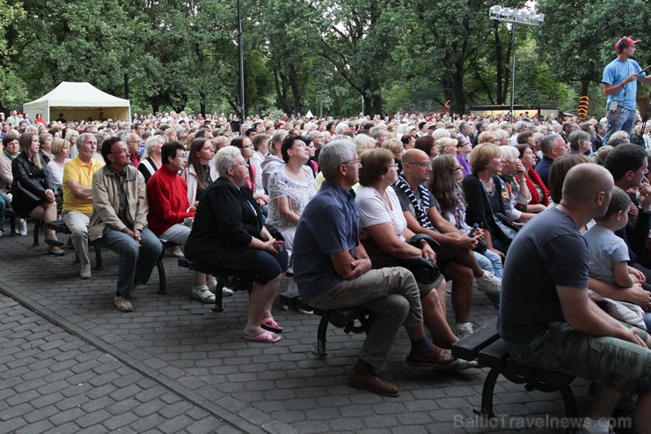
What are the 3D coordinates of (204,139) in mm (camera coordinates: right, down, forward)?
(-1463, -937, 7258)

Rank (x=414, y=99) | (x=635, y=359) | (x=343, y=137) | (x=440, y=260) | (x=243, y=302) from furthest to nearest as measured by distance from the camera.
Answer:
(x=414, y=99) > (x=343, y=137) > (x=243, y=302) > (x=440, y=260) > (x=635, y=359)

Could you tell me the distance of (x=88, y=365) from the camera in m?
4.62

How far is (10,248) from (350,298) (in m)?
6.49

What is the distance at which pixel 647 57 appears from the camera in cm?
2891

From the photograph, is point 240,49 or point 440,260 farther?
point 240,49

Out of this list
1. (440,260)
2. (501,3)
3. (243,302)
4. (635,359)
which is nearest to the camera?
(635,359)

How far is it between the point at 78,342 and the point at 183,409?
167cm

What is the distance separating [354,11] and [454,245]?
34.6 m

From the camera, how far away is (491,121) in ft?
75.2

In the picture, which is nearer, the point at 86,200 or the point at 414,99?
the point at 86,200

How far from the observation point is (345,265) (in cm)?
410

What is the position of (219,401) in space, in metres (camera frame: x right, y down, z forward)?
(-0.71, 1.24, 4.01)

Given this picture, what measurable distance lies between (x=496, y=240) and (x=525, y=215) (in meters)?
0.91

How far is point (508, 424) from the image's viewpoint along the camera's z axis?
145 inches

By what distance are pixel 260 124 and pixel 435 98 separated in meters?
30.4

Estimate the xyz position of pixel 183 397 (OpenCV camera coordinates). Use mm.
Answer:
(-966, 1226, 4078)

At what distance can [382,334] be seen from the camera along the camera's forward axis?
417 centimetres

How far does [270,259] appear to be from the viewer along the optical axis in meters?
5.17

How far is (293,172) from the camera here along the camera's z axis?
6281 mm

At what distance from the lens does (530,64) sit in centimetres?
3794

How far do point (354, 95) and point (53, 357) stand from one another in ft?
162

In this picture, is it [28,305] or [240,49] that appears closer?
[28,305]
